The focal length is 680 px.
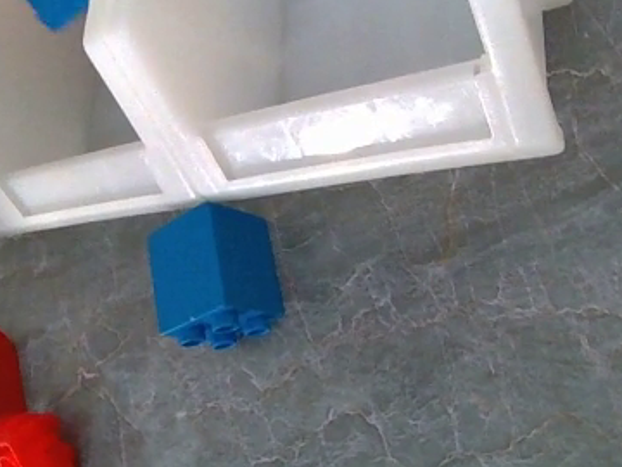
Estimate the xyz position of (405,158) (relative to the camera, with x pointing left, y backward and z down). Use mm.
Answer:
(-26, -187, -21)

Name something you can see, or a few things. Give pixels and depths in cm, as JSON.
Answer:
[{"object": "bins", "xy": [348, 130], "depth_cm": 19.1}]

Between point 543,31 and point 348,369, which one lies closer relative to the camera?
point 543,31

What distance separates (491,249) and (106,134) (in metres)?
0.201

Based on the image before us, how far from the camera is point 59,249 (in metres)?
0.332

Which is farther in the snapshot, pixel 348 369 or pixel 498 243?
pixel 348 369

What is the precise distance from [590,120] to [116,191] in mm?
167

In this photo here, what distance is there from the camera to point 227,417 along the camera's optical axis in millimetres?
250

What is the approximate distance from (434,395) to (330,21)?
13.9 centimetres

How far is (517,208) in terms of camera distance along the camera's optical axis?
200 mm

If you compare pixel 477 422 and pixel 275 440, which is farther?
pixel 275 440

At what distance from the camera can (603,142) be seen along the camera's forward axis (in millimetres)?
188

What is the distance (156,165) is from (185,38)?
0.044m

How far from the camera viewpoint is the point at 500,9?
0.488 ft

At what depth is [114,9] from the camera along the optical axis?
0.664ft

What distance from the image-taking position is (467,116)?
0.565ft

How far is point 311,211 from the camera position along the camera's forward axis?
0.244 metres

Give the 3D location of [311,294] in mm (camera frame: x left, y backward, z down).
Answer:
(0, -238, 21)
